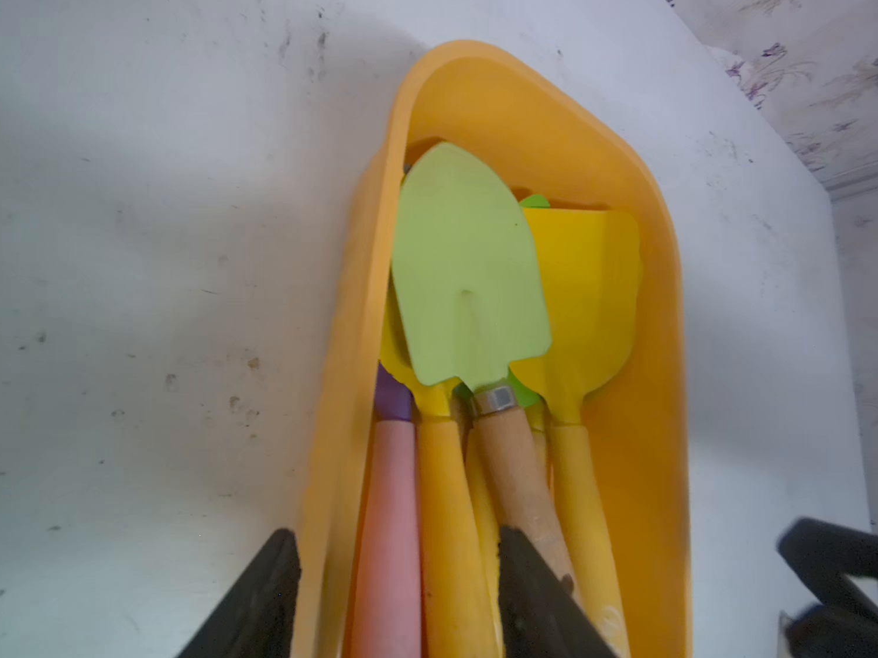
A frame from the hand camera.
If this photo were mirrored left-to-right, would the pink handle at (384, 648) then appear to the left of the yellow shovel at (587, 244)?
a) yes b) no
b) no
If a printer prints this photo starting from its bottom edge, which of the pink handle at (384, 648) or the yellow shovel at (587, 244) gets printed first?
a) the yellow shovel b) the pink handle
b) the pink handle
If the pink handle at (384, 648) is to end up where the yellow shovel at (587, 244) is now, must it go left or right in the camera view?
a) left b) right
b) right
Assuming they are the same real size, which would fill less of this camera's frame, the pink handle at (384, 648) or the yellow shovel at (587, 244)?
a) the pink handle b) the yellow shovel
b) the yellow shovel
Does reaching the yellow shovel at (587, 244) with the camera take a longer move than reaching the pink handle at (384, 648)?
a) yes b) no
a) yes
